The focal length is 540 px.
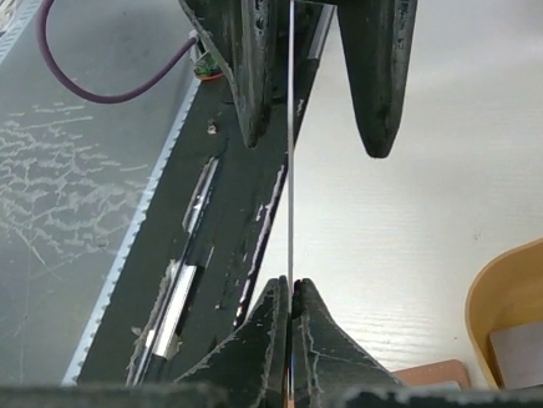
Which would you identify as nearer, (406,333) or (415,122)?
(406,333)

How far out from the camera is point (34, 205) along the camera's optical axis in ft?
1.700

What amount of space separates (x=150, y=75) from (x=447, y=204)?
352mm

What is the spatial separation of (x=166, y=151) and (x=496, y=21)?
294 mm

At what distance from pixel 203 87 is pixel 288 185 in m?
0.161

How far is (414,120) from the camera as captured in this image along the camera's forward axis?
1.304 feet

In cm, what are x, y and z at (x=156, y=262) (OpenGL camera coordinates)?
(-8.7, -4.5, -41.5)

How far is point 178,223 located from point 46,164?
0.663 ft

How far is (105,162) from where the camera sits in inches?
20.23

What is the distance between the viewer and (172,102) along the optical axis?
1.721 feet

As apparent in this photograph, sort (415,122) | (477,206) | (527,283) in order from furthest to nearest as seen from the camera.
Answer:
(415,122), (477,206), (527,283)

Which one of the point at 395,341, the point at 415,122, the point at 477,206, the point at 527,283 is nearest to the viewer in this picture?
the point at 527,283

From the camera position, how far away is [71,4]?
74.6 centimetres

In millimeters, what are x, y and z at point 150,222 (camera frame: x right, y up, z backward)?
(-98, -16, -442)

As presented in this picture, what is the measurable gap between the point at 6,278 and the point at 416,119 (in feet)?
1.211

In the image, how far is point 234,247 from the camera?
396 mm

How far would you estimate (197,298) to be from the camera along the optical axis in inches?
15.07

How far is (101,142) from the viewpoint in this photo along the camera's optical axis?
0.534 meters

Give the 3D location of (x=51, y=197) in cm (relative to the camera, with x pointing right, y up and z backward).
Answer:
(-20.5, 0.5, -51.4)

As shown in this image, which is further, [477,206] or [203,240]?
[203,240]

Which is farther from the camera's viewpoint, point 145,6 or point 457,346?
point 145,6

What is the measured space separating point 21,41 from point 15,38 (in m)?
0.025

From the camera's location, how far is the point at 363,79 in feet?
0.449
